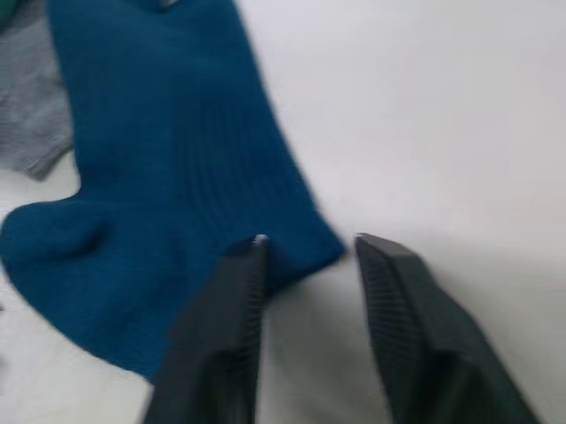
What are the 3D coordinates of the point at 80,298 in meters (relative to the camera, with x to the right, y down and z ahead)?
(-0.059, 0.026, 0.100)

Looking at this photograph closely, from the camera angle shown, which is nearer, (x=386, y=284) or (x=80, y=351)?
(x=386, y=284)

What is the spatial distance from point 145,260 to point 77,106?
0.080 metres

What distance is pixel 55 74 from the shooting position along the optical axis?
149 millimetres

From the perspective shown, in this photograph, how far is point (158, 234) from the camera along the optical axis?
4.21 inches

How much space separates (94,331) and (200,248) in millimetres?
36

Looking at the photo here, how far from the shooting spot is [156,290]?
98 millimetres

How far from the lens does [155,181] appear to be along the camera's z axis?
11.6 cm

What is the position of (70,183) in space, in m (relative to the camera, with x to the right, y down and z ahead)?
(-0.082, -0.010, 0.132)

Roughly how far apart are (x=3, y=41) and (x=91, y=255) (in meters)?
0.131

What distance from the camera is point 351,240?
10.6 cm

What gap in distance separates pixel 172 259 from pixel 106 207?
0.033m

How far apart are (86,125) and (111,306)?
77 millimetres

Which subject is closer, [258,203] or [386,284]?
[386,284]

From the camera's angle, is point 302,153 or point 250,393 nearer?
point 250,393

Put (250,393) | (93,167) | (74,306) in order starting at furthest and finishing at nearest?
(93,167) → (74,306) → (250,393)

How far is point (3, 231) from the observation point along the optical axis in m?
0.110

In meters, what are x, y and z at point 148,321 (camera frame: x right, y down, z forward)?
(-0.038, 0.031, 0.095)

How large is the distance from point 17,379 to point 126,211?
2.37 inches

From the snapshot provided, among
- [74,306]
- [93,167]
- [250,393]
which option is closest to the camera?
[250,393]

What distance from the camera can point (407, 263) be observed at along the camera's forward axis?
7.4cm

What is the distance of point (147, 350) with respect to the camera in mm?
92

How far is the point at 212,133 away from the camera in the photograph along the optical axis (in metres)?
0.122
